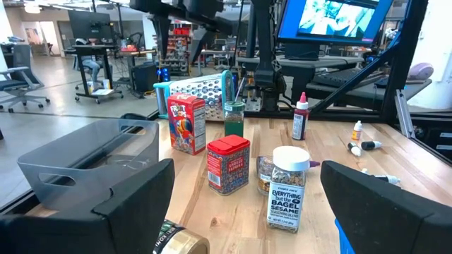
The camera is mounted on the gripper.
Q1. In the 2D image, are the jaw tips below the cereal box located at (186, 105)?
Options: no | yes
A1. yes

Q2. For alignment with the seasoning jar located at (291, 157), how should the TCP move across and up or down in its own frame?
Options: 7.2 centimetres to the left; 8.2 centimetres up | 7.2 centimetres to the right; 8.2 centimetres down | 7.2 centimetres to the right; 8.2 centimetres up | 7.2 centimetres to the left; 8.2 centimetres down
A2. 7.2 centimetres to the right; 8.2 centimetres down

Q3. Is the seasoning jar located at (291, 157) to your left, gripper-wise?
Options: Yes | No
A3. No

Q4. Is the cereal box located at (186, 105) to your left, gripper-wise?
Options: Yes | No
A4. Yes

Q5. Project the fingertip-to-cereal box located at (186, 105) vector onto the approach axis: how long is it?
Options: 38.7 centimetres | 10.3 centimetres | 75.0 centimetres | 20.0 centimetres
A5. 38.7 centimetres

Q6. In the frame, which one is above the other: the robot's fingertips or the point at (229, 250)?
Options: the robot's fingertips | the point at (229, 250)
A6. the robot's fingertips

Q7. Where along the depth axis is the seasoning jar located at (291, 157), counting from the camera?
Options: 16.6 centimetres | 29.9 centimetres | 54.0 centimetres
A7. 29.9 centimetres

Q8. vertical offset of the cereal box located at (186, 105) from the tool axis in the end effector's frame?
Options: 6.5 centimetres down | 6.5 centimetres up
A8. 6.5 centimetres down

